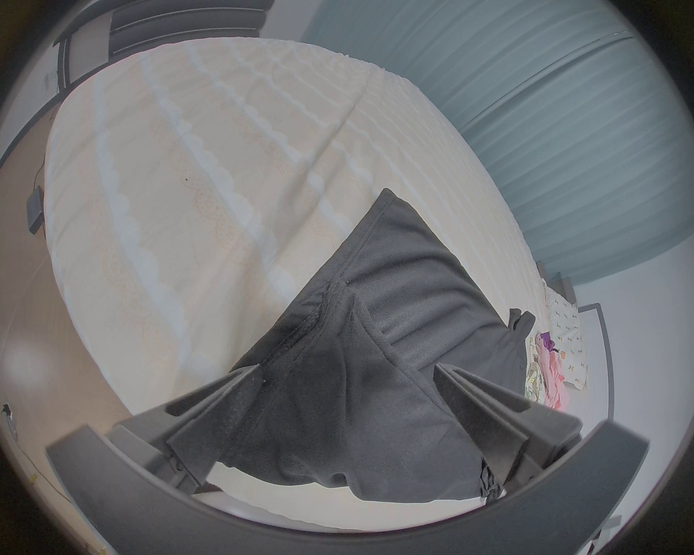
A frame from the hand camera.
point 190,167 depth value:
11 centimeters
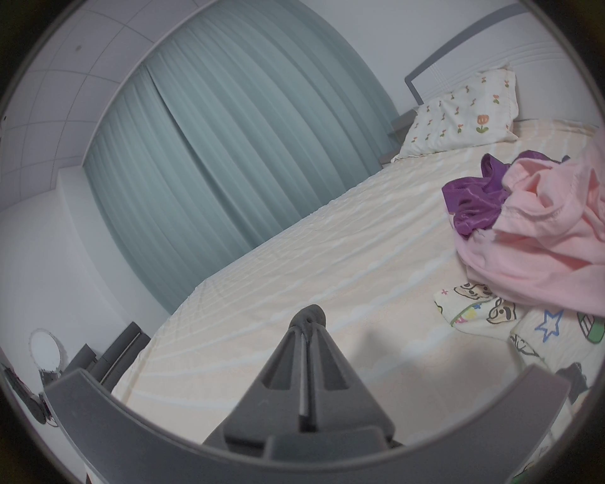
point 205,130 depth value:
104 centimeters
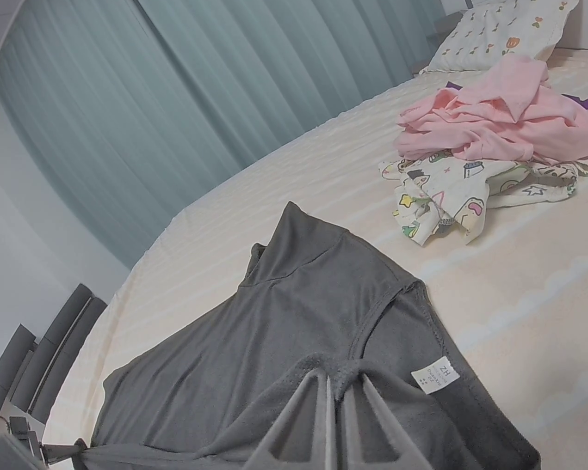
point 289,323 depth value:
26 centimeters
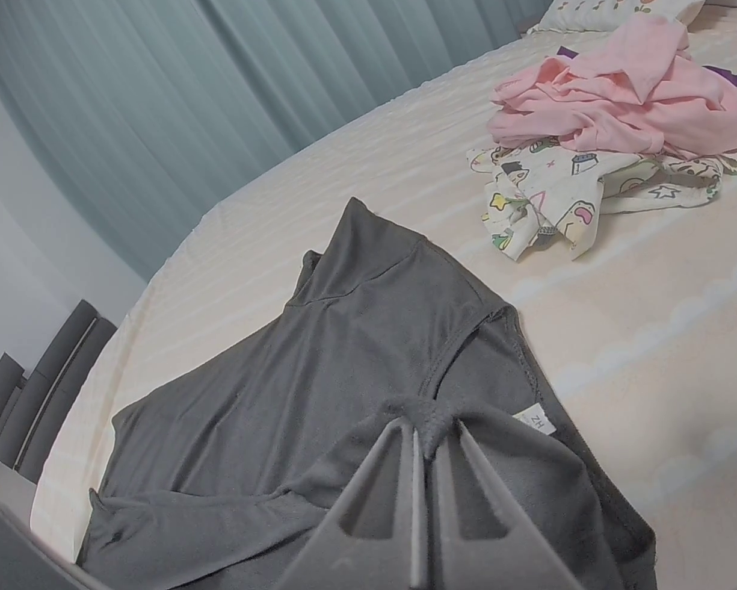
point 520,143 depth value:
29 centimeters
